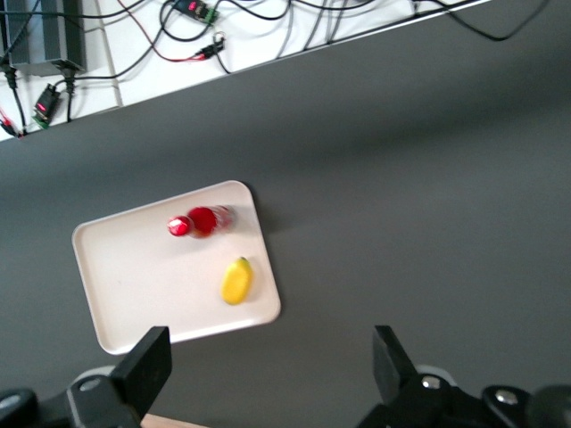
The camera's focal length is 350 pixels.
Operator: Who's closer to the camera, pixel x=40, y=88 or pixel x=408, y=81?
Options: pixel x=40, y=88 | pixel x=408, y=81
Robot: pixel x=408, y=81
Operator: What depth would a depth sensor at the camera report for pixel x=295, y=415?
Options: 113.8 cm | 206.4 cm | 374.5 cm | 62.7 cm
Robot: 62.7 cm
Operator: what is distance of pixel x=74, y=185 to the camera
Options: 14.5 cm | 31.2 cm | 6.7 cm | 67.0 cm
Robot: 67.0 cm
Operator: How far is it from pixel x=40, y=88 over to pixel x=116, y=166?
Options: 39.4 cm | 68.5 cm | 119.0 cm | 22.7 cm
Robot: 22.7 cm
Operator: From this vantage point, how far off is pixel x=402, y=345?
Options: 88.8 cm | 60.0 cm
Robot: 60.0 cm
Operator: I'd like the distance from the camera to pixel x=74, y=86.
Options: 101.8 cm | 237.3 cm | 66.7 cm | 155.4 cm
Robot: 66.7 cm
